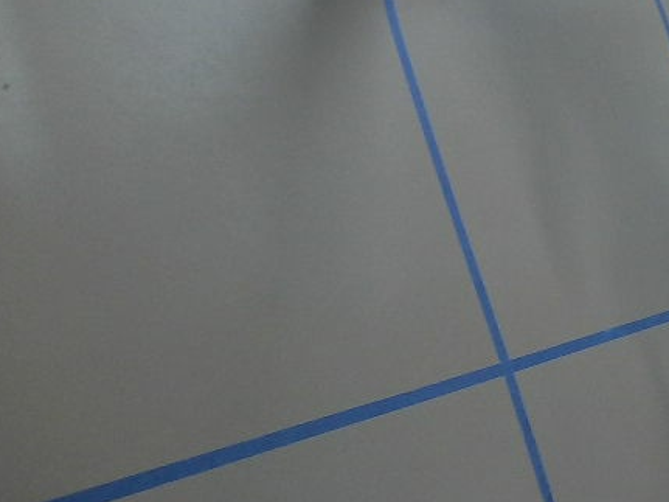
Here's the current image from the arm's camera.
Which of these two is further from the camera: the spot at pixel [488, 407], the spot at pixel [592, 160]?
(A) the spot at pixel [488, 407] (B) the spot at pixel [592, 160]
(B)

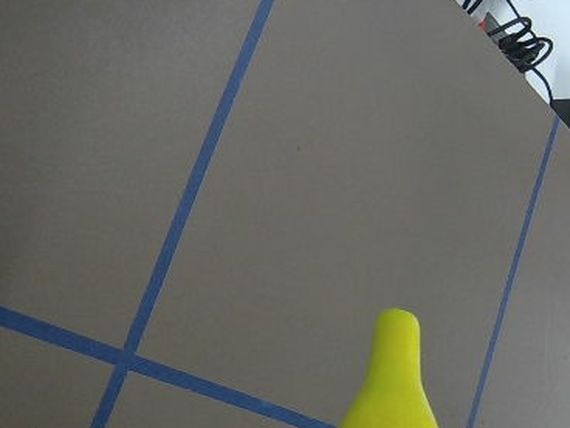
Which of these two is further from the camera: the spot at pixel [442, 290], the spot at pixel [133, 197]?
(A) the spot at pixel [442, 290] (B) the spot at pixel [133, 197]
(A)

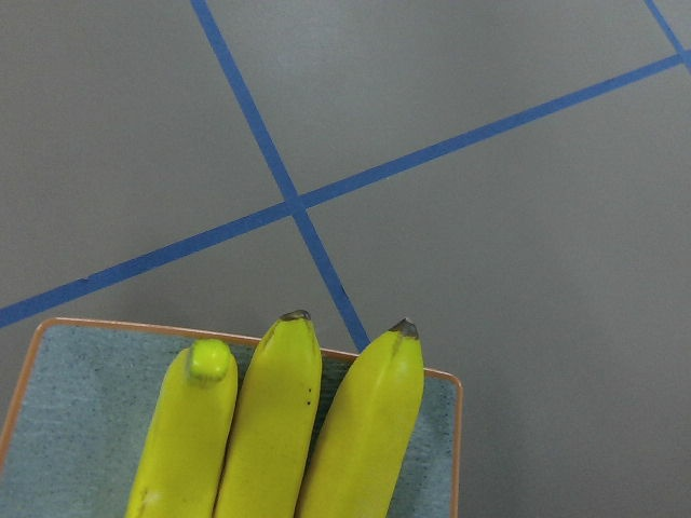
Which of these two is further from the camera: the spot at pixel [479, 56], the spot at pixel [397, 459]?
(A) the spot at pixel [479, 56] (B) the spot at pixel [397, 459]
(A)

